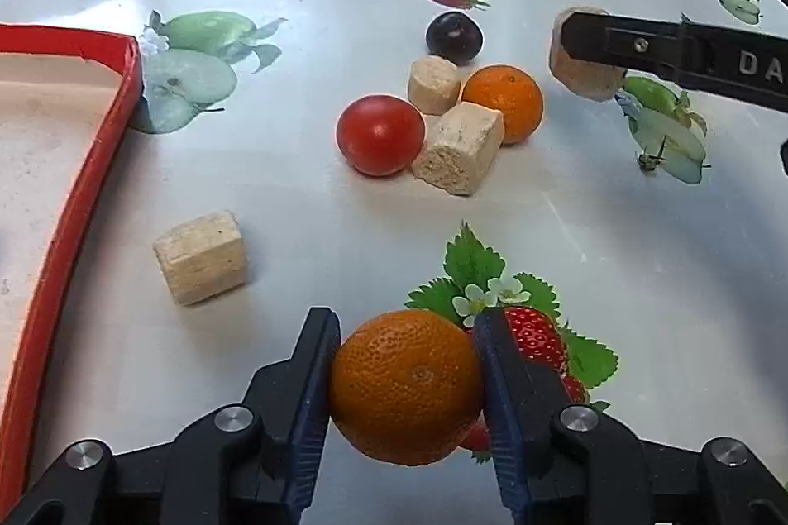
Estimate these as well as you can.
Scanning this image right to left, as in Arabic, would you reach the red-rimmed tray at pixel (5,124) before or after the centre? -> After.
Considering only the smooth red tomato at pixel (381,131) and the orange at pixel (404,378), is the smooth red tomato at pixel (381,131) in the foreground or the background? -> The background.
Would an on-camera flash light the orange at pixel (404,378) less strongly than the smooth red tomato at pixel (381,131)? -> No.
